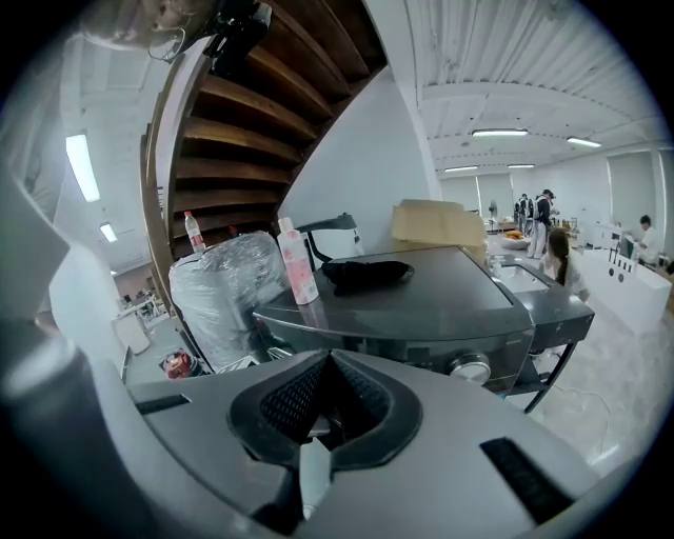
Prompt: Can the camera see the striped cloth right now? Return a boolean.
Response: false

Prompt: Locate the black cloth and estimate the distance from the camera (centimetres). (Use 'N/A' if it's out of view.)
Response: column 364, row 275, 42 cm

